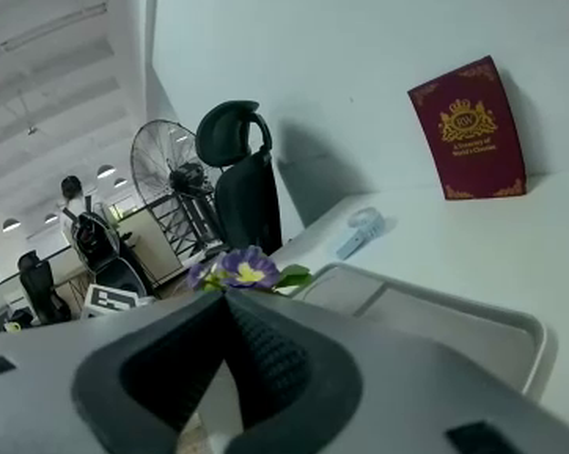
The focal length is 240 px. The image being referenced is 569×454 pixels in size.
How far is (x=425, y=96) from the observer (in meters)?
0.356

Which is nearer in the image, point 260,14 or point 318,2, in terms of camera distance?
point 318,2

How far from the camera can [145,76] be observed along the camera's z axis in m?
1.563

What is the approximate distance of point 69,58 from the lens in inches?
70.09

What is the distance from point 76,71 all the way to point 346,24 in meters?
3.805

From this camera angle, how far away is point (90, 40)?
1.762m

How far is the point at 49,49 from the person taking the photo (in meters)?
1.413

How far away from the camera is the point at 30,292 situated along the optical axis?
148.4 cm

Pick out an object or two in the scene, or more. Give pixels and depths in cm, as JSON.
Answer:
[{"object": "flower", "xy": [241, 267], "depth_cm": 25.5}]

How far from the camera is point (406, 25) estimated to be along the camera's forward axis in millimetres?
323

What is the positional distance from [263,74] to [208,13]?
382 millimetres

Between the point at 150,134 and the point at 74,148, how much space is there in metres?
3.818

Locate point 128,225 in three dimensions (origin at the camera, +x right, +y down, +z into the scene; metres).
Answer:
(-1.712, 0.058, 2.304)

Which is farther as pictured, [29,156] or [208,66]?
[29,156]

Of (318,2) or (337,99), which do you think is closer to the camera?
(318,2)

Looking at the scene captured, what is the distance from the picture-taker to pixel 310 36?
47.2cm

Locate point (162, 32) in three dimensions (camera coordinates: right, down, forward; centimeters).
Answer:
(-71.5, -118.0, 99.7)

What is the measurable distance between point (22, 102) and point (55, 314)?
2972 millimetres
